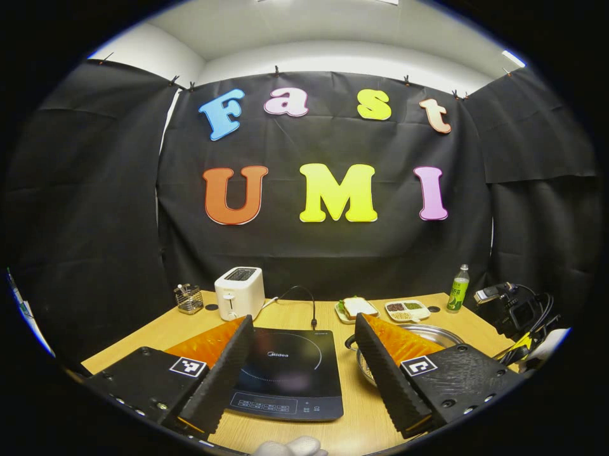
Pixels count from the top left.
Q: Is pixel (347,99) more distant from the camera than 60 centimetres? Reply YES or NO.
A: YES
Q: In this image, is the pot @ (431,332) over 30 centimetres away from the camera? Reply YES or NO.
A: YES
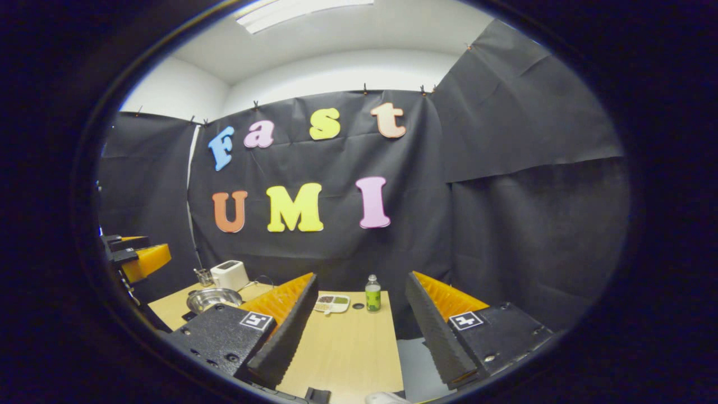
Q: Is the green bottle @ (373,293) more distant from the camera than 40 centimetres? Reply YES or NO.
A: YES
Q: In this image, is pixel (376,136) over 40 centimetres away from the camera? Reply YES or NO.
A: YES
